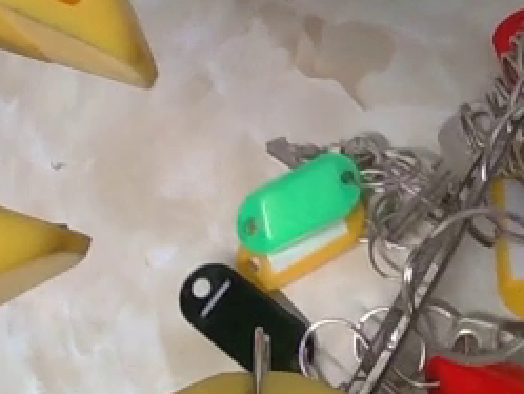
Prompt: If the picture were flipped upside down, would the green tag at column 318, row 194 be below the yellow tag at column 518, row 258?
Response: yes

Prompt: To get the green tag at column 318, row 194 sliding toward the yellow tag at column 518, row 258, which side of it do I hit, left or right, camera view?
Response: left

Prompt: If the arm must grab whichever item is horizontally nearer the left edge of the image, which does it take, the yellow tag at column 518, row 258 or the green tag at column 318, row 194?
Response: the green tag

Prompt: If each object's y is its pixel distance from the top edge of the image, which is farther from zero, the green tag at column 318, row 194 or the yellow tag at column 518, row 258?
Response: the yellow tag

